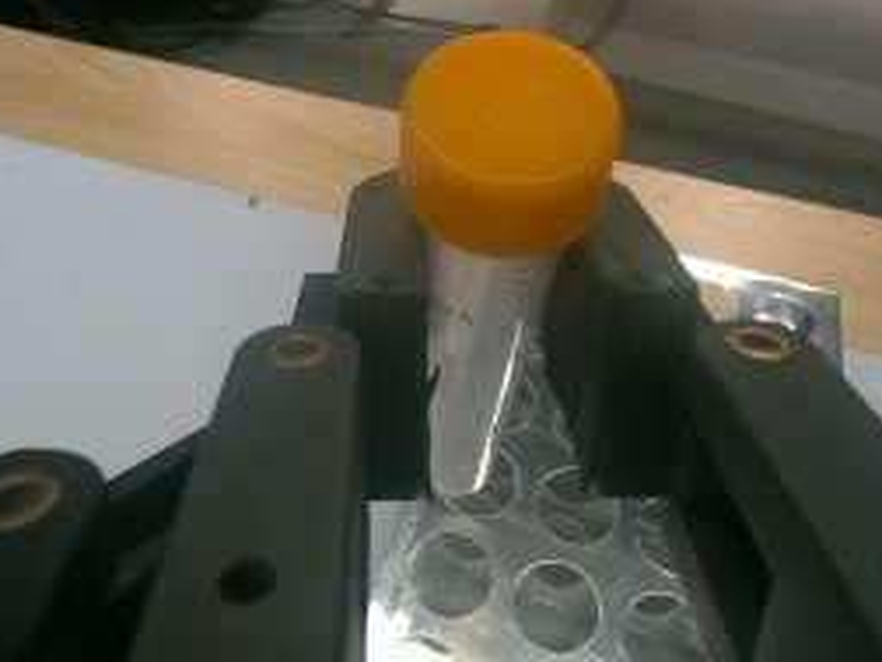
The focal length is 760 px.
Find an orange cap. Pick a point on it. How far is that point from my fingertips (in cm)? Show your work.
Where the fingertips would meet: at (490, 285), depth ~ 11.2 cm
Orange cap: at (509, 113), depth ~ 7.8 cm
Forward = object depth - fingertip depth = 7.8 - 11.2 = -3.4 cm
Right of the fingertips ~ -0.1 cm
Down from the fingertips ~ -2.0 cm
Distance = sqrt(forward**2 + right**2 + down**2) = sqrt((-3.4)**2 + (-0.1)**2 + (-2.0)**2) = 3.9 cm
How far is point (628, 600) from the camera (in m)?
0.165
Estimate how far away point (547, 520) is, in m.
0.178
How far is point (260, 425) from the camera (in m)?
0.062
